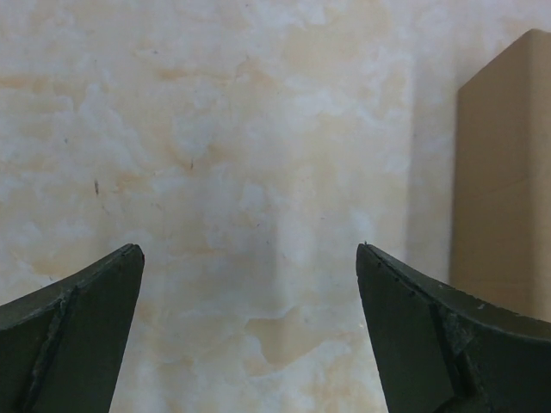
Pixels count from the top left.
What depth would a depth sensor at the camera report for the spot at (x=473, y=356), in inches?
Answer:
2.9
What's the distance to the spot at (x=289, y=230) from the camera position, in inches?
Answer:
8.5
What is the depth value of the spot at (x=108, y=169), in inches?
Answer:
8.2
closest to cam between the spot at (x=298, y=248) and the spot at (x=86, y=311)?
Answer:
spot at (x=86, y=311)
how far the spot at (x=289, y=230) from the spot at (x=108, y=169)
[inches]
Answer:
4.4
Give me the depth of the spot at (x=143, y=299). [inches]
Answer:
7.8
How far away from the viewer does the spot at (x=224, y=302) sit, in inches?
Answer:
8.0
